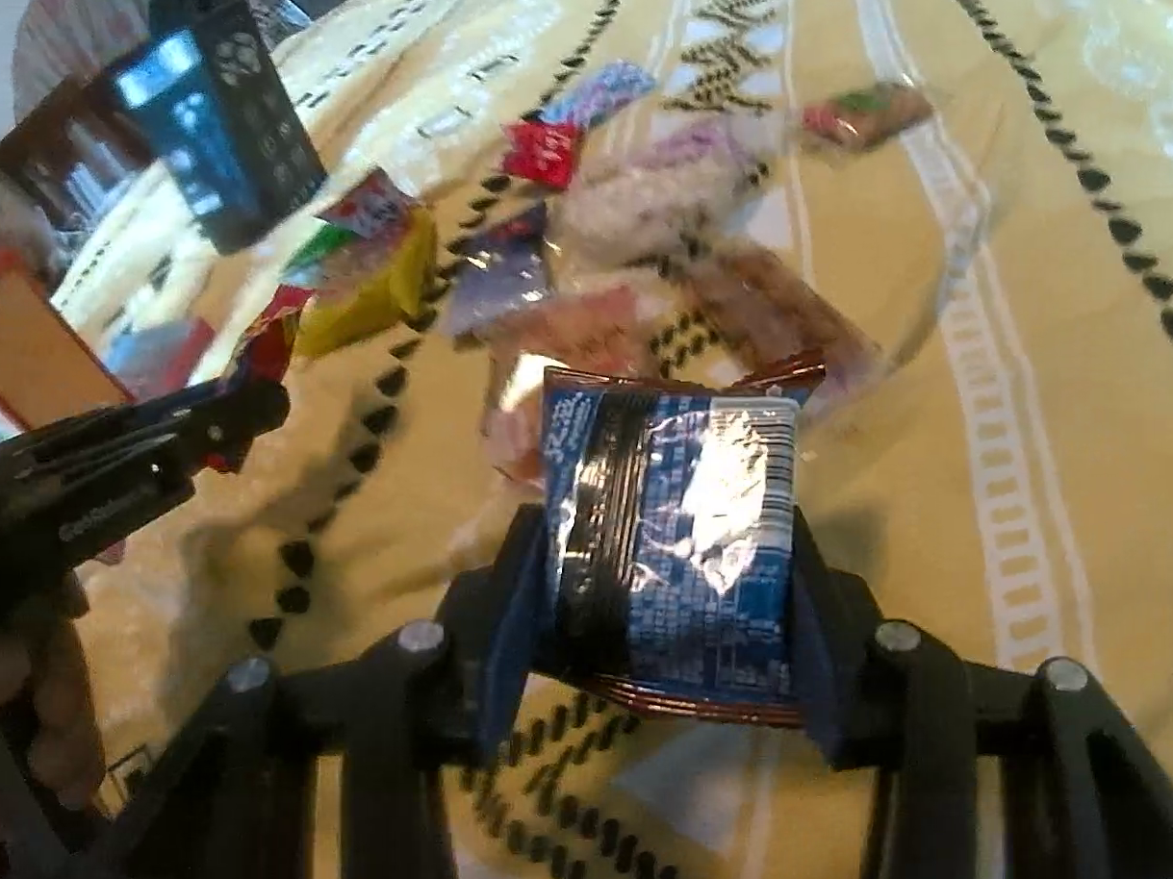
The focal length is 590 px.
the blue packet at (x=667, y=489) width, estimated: 4.6 centimeters.
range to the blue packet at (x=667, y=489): 10.9 centimeters.
